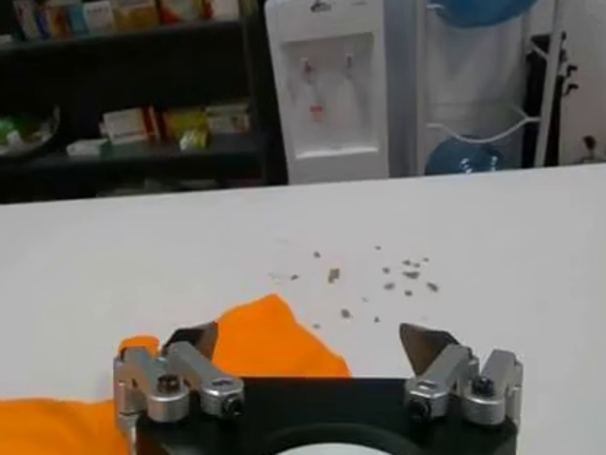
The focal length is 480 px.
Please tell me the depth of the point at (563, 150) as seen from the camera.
Seen from the camera, the point at (563, 150) lies at a depth of 1.7 metres.
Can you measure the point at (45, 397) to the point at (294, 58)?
From the point at (45, 397) to the point at (294, 58) it is 1.1 metres.
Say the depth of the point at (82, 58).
The distance from the camera to the point at (82, 58) comes out to 1.6 metres.
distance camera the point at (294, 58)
The distance between the lens and the point at (294, 58) is 1.2 metres.
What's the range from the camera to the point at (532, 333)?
From where the picture was taken, the point at (532, 333) is about 0.3 metres away.
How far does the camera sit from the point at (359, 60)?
The point at (359, 60) sits 1.2 metres from the camera.
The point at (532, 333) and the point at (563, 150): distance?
distance from the point at (532, 333) to the point at (563, 150) is roughly 1.6 metres
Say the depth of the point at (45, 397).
In camera coordinates, the point at (45, 397) has a depth of 0.3 metres.
